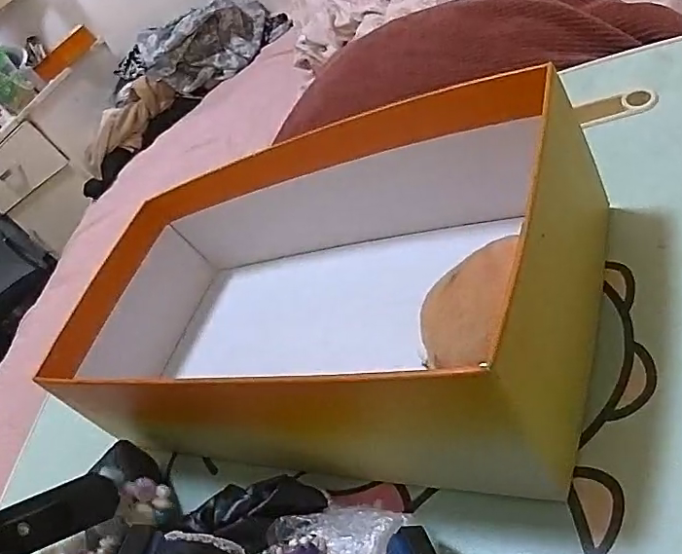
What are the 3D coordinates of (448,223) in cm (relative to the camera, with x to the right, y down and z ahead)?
(4.7, -2.4, 26.1)

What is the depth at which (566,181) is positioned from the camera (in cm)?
17.5

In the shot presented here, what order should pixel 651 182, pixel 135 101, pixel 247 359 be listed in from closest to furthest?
pixel 651 182 → pixel 247 359 → pixel 135 101

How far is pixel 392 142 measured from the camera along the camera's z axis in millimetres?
239

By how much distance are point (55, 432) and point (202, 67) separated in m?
1.22

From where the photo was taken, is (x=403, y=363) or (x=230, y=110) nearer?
(x=403, y=363)

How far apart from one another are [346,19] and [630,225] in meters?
0.86

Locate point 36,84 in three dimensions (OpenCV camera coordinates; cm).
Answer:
(-81.4, -57.1, 145.6)

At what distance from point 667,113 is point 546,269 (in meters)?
0.15

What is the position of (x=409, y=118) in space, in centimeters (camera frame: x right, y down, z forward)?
(2.7, -6.2, 22.6)

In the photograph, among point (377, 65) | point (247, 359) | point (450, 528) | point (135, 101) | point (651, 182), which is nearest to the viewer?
point (450, 528)

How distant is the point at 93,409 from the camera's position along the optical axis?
26.6 cm

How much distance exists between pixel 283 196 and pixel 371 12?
2.476 ft

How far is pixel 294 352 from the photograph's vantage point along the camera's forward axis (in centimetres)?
26.8

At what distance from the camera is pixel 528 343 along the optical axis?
13.9 centimetres

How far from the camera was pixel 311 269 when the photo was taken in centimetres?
30.4

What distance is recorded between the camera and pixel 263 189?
28.9cm

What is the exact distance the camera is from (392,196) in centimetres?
26.2

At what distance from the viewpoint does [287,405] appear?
174mm

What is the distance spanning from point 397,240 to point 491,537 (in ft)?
0.49

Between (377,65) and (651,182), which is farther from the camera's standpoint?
(377,65)

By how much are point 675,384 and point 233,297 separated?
0.24 metres

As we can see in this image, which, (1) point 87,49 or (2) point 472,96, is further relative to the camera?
(1) point 87,49
